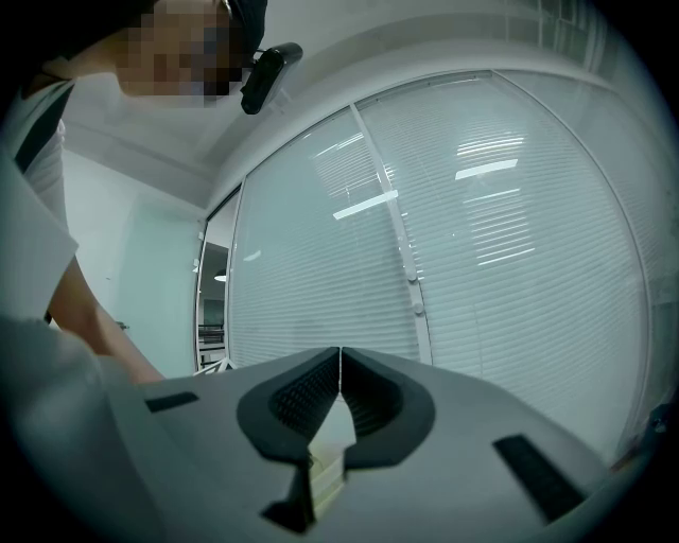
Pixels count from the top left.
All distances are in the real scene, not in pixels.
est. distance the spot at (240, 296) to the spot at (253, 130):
72 inches
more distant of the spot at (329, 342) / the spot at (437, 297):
The spot at (329, 342)
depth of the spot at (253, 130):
52 inches
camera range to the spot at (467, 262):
16 inches
